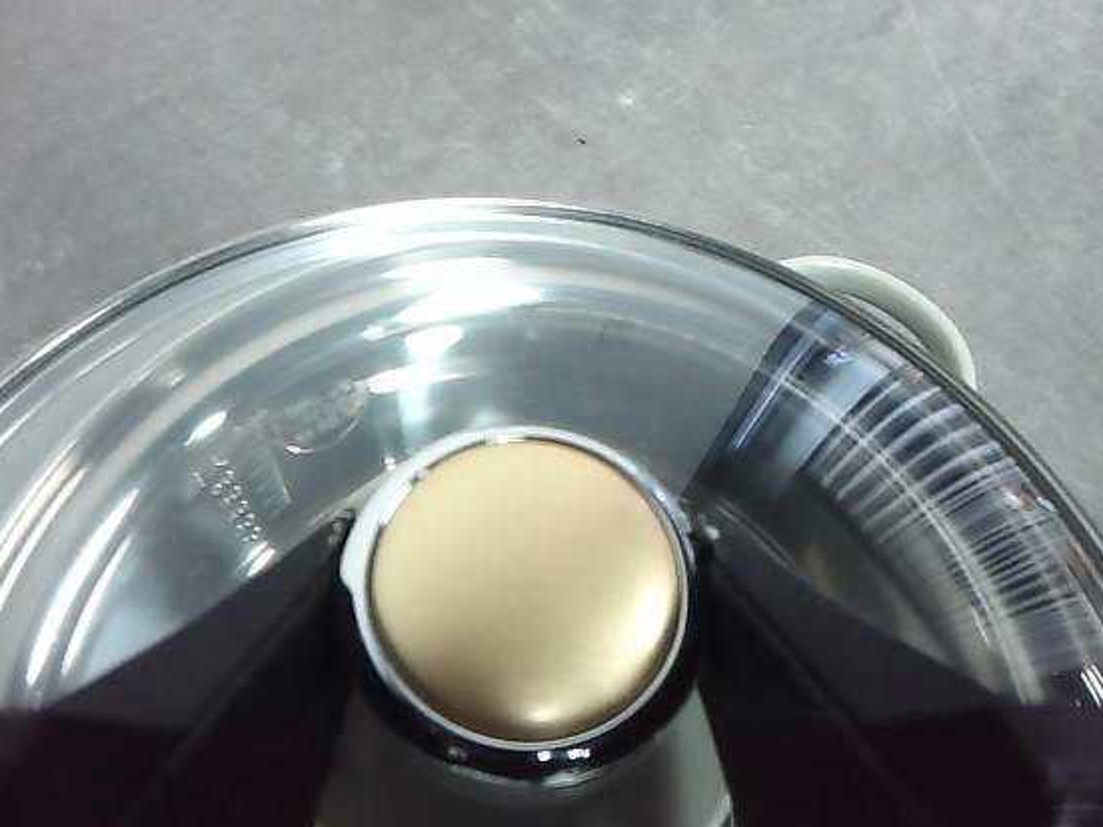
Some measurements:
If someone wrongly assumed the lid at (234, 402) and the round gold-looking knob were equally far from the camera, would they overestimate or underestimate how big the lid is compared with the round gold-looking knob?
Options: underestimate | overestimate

underestimate

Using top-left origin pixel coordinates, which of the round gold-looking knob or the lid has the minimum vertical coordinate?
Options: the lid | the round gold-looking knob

the lid

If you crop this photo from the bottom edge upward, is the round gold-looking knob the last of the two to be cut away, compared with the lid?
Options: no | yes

no

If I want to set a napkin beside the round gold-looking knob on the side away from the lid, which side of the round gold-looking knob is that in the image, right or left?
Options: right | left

right

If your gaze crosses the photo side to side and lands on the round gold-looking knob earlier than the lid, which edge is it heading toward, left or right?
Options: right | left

left

